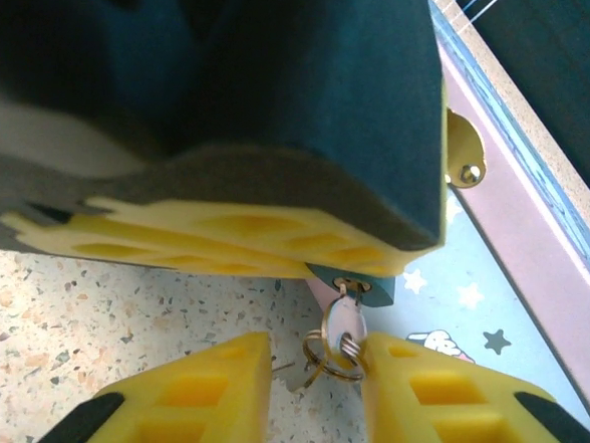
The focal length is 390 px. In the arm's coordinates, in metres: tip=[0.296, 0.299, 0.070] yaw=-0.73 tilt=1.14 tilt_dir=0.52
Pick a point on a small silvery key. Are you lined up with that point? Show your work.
Small silvery key: pixel (340, 324)
Going straight down, the gripper lands at: (315, 352)
Gap right in the picture ~ -0.006 m, after correcting for the viewing angle (in raw pixels, the point is right of the landing spot)
Gap up in the picture ~ 0.002 m
Picture right, in the arm's axes = (cos(yaw), sin(yaw)) = (cos(-0.73), sin(-0.73)) = (0.745, -0.667)
Picture up, in the arm's axes = (-sin(yaw), cos(yaw)) = (0.667, 0.745)
Move = gap right * picture right + gap up * picture up = -0.006 * (0.745, -0.667) + 0.002 * (0.667, 0.745) = (-0.003, 0.005) m
New position = tip + move = (0.296, 0.299) + (-0.003, 0.005) = (0.293, 0.304) m
Length of the move = sqrt((-0.003)**2 + 0.005**2) = 0.006 m
Lined up (within 0.02 m)? 0.006 < 0.02, so yes
